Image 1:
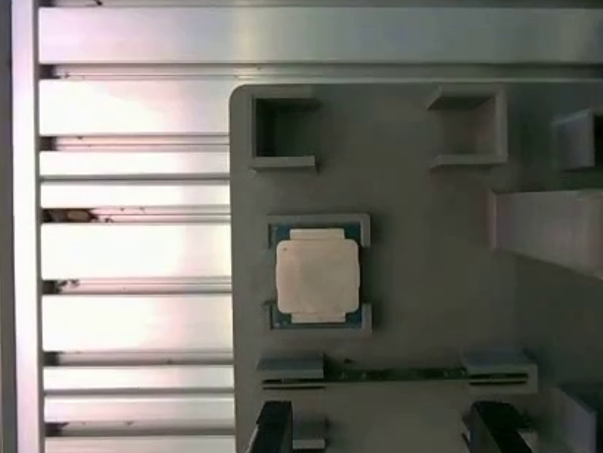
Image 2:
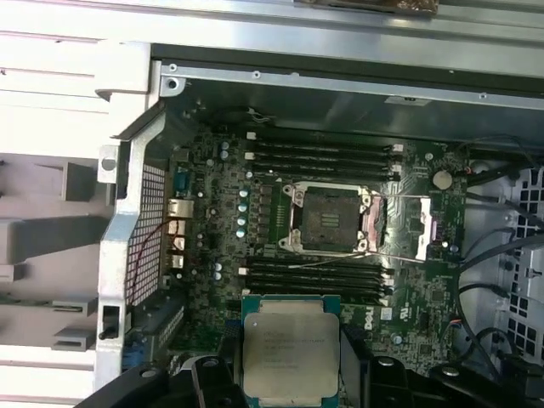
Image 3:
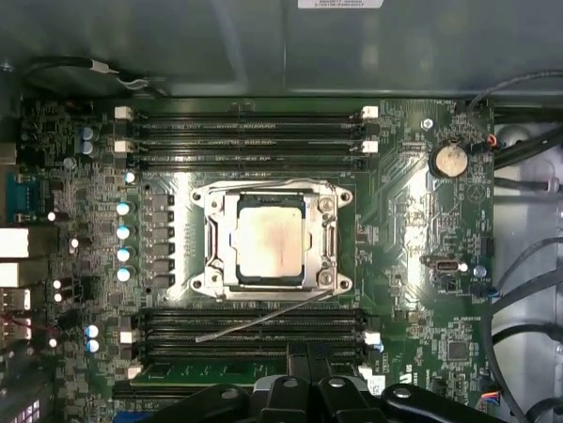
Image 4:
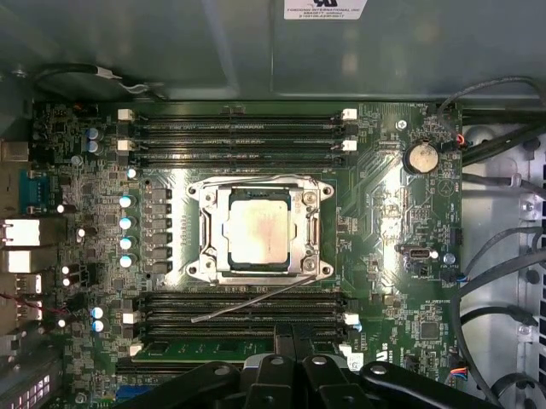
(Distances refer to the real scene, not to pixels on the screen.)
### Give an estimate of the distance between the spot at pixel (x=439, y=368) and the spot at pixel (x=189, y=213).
about 213mm

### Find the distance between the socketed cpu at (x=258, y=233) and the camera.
about 233mm

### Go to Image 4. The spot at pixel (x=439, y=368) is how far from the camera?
about 243mm

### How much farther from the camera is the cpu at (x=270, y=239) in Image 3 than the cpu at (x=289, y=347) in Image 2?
83mm

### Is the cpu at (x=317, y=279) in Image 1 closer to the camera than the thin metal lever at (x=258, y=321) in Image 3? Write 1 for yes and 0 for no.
0

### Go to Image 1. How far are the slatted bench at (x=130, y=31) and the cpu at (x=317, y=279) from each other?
about 171mm

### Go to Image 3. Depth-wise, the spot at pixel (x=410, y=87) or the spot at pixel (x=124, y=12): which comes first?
the spot at pixel (x=124, y=12)

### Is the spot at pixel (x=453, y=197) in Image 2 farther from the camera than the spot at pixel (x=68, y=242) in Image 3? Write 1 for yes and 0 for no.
1

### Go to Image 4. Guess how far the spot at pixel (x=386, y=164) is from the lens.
about 239mm

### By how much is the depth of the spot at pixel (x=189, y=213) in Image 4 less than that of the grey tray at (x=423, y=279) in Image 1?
75mm

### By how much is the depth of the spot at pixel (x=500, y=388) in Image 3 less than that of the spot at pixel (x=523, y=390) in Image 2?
56mm

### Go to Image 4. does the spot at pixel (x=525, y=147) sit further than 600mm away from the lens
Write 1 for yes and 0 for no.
0

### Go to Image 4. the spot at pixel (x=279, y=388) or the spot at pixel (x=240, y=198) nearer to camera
the spot at pixel (x=279, y=388)

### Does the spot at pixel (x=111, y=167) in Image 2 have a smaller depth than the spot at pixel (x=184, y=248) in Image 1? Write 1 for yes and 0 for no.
1

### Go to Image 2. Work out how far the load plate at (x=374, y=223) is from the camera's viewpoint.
about 348mm

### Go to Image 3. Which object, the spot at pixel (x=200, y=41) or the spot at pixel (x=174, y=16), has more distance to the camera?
the spot at pixel (x=200, y=41)

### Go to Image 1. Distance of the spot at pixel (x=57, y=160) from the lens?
about 330mm

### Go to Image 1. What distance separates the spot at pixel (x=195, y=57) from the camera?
about 322mm

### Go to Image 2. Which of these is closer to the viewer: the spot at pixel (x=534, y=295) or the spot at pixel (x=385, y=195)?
the spot at pixel (x=534, y=295)

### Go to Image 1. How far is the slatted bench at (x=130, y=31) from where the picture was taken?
about 323mm

